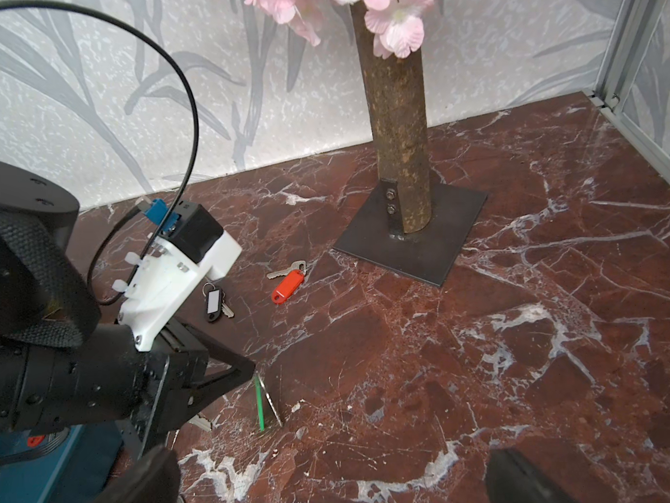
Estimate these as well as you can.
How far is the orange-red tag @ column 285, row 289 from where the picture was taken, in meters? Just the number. 0.396
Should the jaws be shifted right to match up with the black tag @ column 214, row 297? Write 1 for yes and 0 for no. 0
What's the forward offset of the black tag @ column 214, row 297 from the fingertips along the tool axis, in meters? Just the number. 0.297
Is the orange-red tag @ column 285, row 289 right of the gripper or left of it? left
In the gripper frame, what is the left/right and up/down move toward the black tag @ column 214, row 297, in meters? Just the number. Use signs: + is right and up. (-0.152, -0.123)
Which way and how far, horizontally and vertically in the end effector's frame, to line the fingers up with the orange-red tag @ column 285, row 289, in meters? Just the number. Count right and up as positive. (-0.059, -0.104)
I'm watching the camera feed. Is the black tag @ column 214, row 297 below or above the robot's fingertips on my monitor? above
